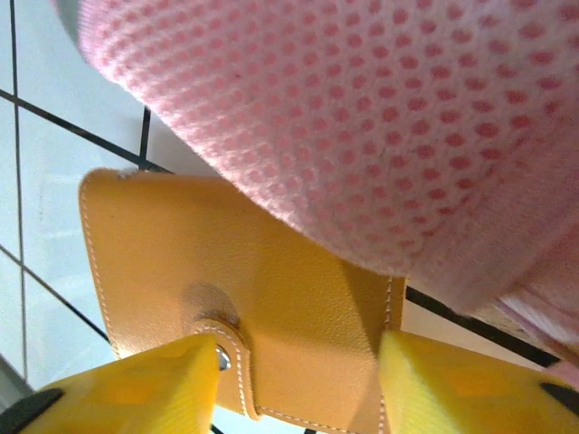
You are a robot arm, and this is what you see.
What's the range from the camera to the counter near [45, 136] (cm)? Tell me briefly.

That's 17.6cm.

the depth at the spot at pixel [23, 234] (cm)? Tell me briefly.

The depth is 21.1cm.

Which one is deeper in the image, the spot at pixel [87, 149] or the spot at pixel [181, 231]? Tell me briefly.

Probably the spot at pixel [87, 149].

